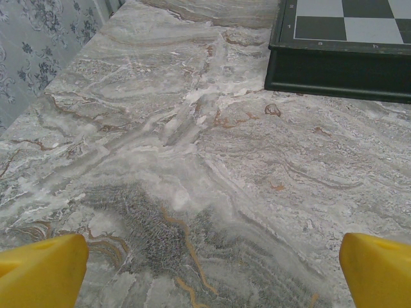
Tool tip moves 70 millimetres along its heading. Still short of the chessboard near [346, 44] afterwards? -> yes
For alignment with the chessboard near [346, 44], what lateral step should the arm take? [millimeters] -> 105 millimetres right
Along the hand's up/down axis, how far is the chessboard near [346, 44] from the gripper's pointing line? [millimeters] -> 65 millimetres up
